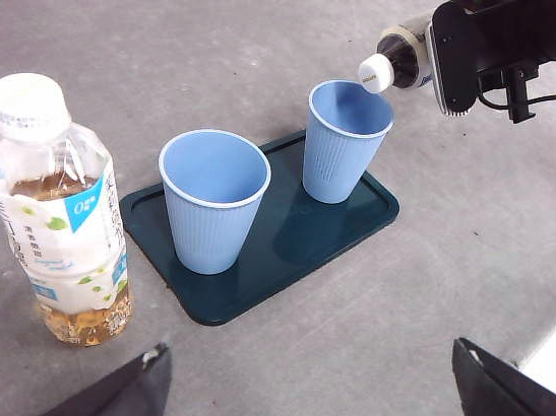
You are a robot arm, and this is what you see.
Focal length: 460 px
The left/right displacement of the tray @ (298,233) relative to the tool tip is 1.7cm left.
Ignoring sideways offset, the tray is ahead of the fingertips along the tool axis by 34.0cm.
The gap from the gripper tips to the bottle @ (47,167) is around 18.5cm.
